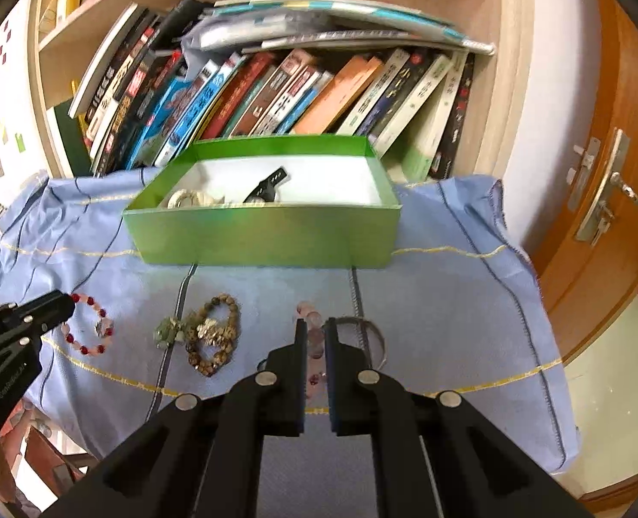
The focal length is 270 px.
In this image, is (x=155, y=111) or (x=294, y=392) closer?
(x=294, y=392)

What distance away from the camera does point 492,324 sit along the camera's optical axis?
207 mm

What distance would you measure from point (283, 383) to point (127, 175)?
18.93 inches

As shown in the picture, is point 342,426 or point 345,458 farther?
point 345,458

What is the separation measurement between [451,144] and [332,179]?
0.21m

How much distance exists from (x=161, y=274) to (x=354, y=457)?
0.843 feet

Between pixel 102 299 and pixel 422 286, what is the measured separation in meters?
0.35

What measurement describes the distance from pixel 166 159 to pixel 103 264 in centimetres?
23.6

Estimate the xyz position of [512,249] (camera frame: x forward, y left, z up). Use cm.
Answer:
(26.8, -24.3, 1.2)

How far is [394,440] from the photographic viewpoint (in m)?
0.05

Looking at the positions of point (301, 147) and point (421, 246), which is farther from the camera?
point (301, 147)

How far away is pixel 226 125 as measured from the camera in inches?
14.39

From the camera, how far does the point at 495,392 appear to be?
15.9 cm

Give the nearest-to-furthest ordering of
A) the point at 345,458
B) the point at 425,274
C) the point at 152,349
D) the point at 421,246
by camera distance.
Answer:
the point at 345,458 → the point at 152,349 → the point at 425,274 → the point at 421,246

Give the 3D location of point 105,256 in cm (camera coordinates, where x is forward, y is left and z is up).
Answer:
(27.6, 29.3, 0.4)

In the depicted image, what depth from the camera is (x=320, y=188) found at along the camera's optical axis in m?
0.39

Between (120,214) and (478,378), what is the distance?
1.703 feet

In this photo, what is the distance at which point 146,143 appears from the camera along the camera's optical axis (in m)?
0.36

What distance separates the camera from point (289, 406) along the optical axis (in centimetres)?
6.4

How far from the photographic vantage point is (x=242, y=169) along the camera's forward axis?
0.40 meters

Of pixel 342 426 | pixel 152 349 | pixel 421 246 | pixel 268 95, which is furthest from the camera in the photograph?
pixel 268 95

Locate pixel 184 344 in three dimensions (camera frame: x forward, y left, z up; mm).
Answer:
(200, 117, -74)

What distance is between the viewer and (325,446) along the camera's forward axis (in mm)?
145
